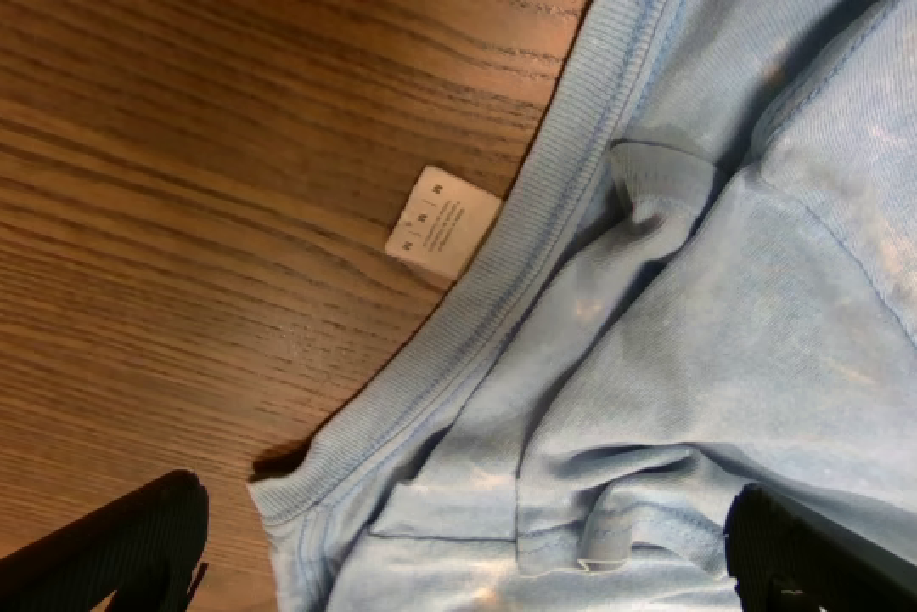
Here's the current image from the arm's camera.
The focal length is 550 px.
Relative to the gripper, is the cloth at <719, 323> on the right or the left in this photo?
right

Imagine someone sliding the cloth at <719, 323> over to the white label. Right or left, in the image?
left

In this image, which way should the gripper move vertically to get closer to the white label? Answer up or down.
up

